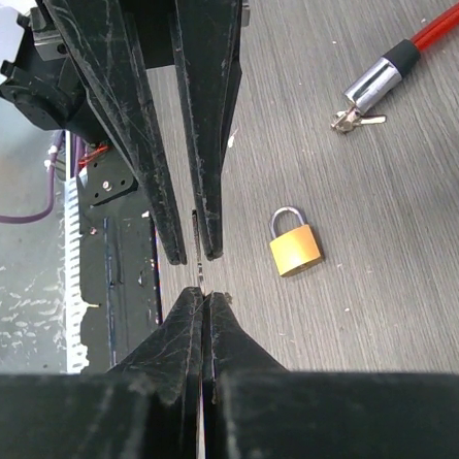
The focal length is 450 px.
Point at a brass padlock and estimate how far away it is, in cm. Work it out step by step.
Pixel: (296, 253)
Edge pixels: (271, 248), (311, 231)
Size in pixels = √((311 - 271)² + (248 - 231)²) = 43 px
Real size ≈ 3.6 cm
Depth = focal length × real size / size in pixels = 450 × 3.6 / 43 = 37.7 cm
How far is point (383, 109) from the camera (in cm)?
35.7
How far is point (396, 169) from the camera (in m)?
0.339
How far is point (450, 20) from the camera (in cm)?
33.3
